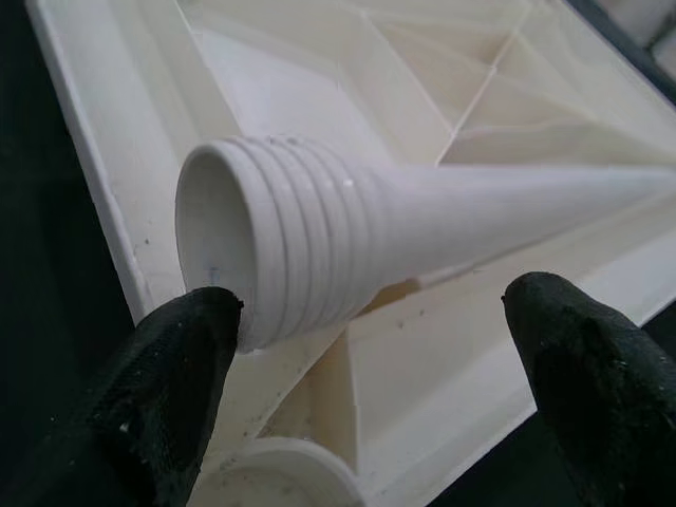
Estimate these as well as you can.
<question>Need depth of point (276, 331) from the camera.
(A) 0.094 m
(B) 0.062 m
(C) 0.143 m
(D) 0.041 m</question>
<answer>A</answer>
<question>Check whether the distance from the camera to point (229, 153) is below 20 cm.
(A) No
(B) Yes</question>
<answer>B</answer>
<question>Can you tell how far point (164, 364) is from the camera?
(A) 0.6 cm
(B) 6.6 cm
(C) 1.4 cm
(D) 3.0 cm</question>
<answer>B</answer>
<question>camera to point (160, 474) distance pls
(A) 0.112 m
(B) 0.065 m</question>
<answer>B</answer>
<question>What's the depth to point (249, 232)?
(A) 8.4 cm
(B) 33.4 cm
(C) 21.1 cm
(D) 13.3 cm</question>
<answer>A</answer>
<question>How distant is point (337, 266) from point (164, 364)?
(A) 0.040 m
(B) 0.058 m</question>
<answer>A</answer>
